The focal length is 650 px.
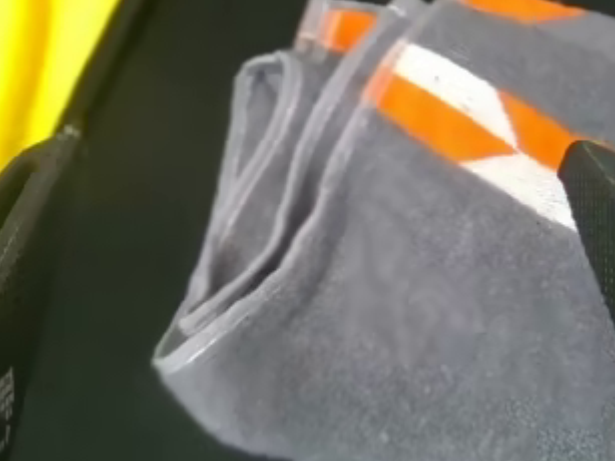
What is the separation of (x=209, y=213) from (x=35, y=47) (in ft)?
0.367

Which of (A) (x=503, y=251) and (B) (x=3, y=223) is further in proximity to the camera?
(A) (x=503, y=251)

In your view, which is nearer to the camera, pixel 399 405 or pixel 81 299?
pixel 399 405

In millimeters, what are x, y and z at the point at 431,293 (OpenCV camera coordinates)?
(41, 21, 222)

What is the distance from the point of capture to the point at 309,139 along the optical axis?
0.227 metres

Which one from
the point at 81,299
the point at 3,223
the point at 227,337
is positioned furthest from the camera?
the point at 81,299

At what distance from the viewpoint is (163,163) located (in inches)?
10.95

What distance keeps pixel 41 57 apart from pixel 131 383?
0.149 m

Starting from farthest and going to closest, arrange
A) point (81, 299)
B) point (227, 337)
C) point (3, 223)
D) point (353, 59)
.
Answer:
point (81, 299) → point (353, 59) → point (227, 337) → point (3, 223)

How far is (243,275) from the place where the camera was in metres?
0.216

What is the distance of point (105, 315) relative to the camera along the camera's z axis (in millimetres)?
269

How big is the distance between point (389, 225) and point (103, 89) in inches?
5.77

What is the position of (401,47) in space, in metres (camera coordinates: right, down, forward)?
(0.035, -0.069, 0.242)

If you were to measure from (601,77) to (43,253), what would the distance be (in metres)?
0.209

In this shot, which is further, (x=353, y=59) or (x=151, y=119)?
(x=151, y=119)

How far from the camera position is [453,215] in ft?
0.744

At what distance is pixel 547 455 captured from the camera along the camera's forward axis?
0.204 meters

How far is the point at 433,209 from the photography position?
228 mm

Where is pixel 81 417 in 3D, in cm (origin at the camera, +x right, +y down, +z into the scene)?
(-9.2, 7.5, 26.3)

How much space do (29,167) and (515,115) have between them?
0.176 meters

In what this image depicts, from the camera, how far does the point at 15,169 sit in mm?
106

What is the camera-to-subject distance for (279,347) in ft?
0.698

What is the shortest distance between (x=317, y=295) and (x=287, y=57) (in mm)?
91
